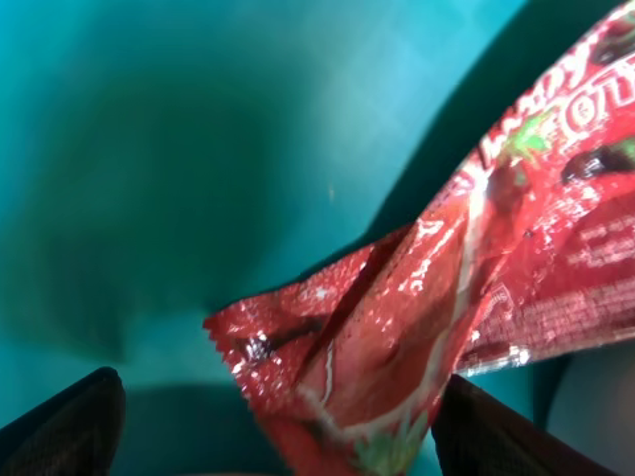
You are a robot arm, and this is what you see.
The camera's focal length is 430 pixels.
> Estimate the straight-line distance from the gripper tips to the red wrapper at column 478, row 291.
Roughly 4.8 cm.
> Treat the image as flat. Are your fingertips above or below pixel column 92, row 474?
Above.
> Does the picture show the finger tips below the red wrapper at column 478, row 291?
Yes.
